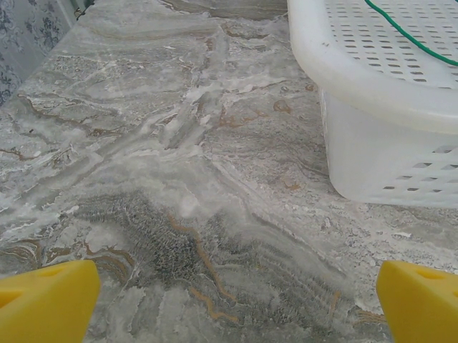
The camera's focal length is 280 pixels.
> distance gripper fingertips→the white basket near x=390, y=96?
Roughly 0.070 m.
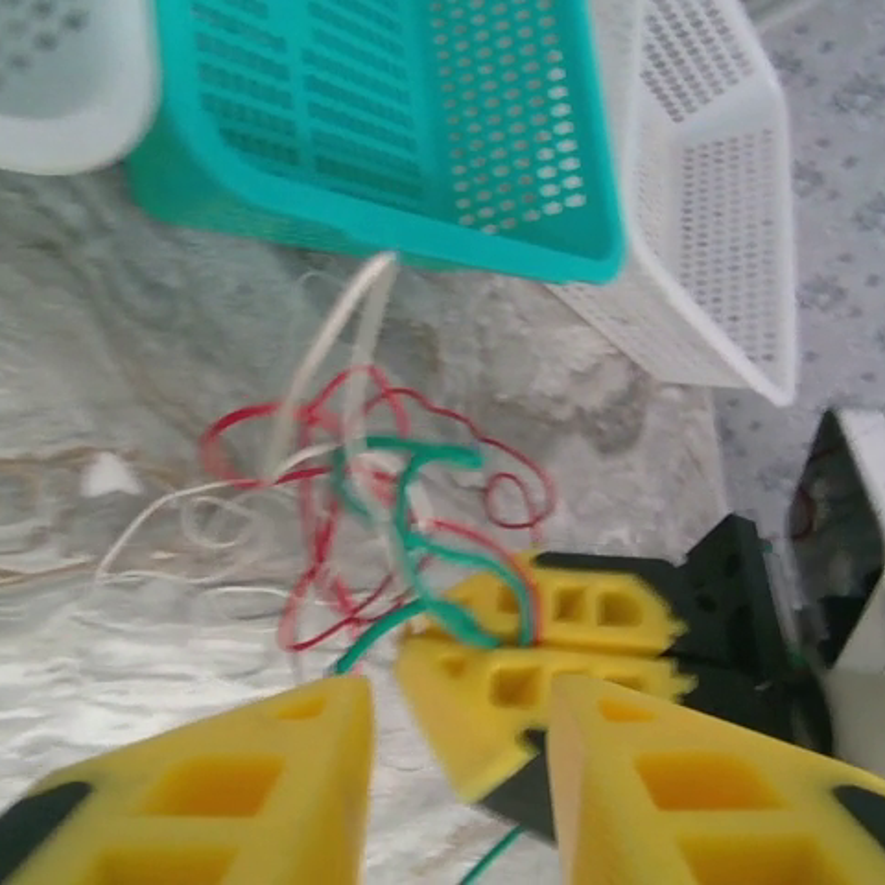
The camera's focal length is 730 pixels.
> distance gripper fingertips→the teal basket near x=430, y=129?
Roughly 0.419 m.
